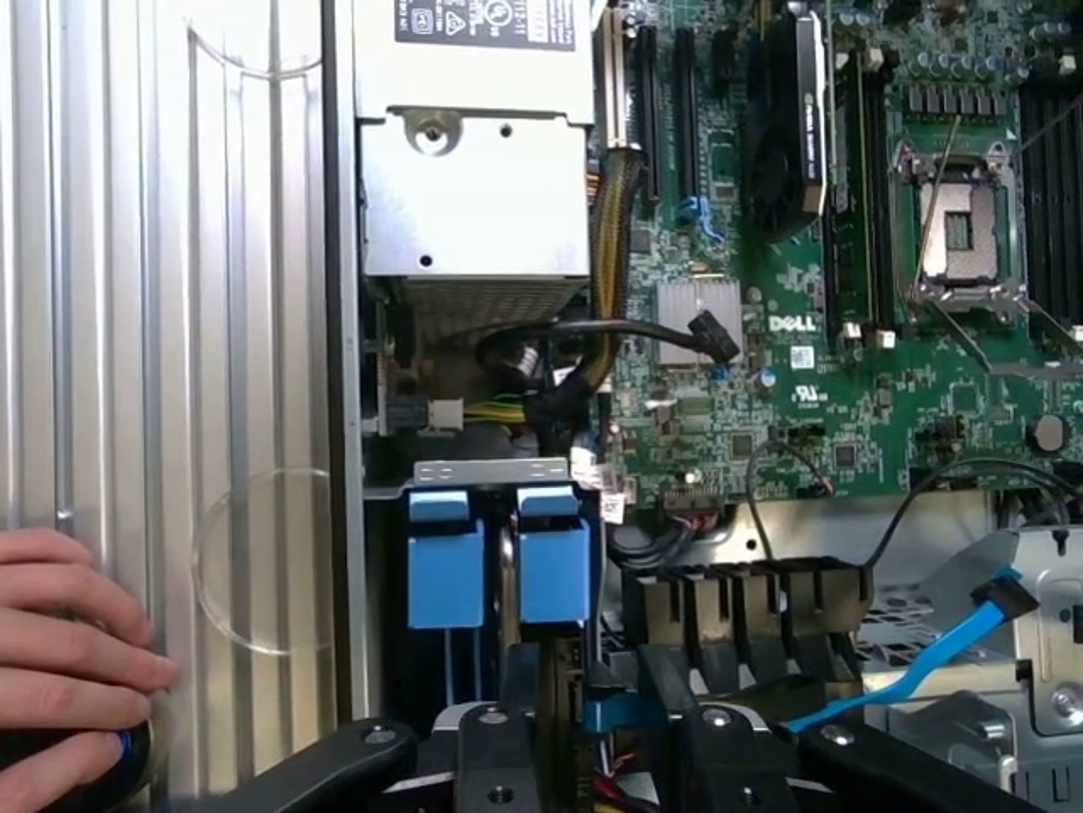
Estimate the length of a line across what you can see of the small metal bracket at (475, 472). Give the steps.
Physical size: about 4.4 cm
Edges: (413, 475), (567, 469)
Apparent size = sqrt((567 - 413)^2 + (475 - 469)^2) = 154 px
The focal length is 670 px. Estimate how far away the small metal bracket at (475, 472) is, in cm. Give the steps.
Depth = focal length * physical size / apparent size = 670 * 4.4 / 154 = 19.1 cm
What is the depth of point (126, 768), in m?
0.300
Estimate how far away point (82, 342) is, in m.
0.329
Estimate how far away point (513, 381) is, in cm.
33.0
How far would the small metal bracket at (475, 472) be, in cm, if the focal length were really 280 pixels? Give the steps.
Depth = focal length * physical size / apparent size = 280 * 4.4 / 154 = 8.0 cm
